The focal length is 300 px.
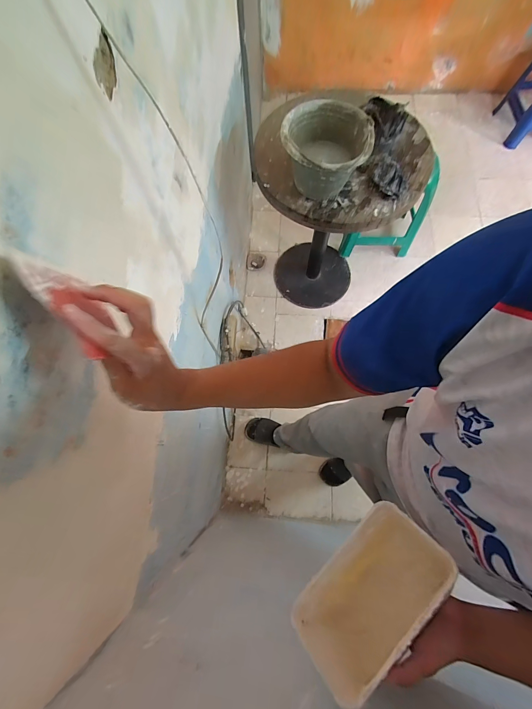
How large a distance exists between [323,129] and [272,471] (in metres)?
1.317

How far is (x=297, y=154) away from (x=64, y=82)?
60.0 centimetres

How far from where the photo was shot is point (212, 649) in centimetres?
45.0

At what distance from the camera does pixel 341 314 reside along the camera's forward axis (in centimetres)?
163.9

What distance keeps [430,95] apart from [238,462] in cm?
273.4

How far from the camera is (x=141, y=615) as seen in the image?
50.7cm

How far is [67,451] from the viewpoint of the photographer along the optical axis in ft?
1.131

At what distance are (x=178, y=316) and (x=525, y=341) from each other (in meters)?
0.648

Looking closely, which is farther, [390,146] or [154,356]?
[390,146]

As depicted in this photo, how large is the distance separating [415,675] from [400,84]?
296.8cm

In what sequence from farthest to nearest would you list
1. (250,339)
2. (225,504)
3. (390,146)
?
1. (250,339)
2. (225,504)
3. (390,146)

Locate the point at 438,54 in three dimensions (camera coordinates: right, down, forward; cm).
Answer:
(108.4, -188.7, 186.9)

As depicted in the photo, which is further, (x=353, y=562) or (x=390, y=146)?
(x=390, y=146)

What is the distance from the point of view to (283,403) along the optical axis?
41.7 cm

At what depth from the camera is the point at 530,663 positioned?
361 mm

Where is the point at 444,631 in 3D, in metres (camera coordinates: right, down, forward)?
(0.242, 0.374, 0.402)

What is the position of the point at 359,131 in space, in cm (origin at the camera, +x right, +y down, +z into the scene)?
(27.1, -64.3, 85.7)

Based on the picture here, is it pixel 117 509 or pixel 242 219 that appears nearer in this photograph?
pixel 117 509

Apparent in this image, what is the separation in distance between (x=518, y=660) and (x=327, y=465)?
982 millimetres

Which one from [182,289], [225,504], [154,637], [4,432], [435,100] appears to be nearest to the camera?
[4,432]

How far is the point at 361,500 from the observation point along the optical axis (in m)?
1.323

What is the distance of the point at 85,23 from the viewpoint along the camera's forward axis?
32.8 centimetres

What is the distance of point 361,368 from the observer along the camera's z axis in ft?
1.163
